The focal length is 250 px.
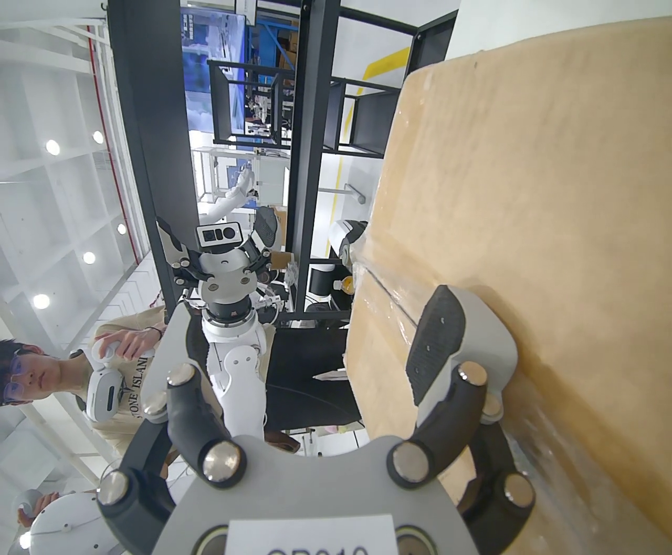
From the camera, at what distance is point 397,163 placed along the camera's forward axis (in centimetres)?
15.2

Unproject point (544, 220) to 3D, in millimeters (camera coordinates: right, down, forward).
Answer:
(66, -17, 76)

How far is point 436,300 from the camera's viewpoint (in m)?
0.10

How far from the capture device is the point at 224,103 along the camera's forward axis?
4.211 feet

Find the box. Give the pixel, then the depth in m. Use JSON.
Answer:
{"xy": [526, 183], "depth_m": 0.081}

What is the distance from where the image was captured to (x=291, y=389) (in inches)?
30.34

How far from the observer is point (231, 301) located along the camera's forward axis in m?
0.33

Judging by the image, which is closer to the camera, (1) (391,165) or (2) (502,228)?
(2) (502,228)

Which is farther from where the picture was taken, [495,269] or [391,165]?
[391,165]

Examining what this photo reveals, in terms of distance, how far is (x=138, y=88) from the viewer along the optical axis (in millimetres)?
418

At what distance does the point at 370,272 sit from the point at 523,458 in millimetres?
131

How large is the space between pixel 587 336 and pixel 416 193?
9.8cm

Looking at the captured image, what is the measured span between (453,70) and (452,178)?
48 millimetres

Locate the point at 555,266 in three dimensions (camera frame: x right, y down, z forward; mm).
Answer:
(68, -3, 74)

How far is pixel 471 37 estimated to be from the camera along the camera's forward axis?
0.30m

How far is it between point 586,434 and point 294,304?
27.26 inches

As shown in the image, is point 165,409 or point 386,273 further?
point 386,273

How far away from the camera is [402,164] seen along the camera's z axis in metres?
0.15
